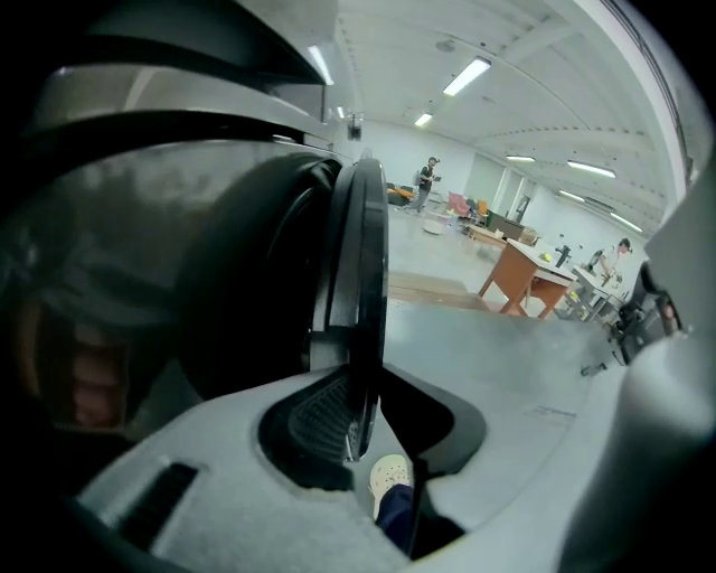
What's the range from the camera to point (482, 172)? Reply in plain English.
The camera is 4.81 metres from point (482, 172).

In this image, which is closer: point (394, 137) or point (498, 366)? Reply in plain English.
Point (498, 366), it seems.

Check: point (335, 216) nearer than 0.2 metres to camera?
Yep

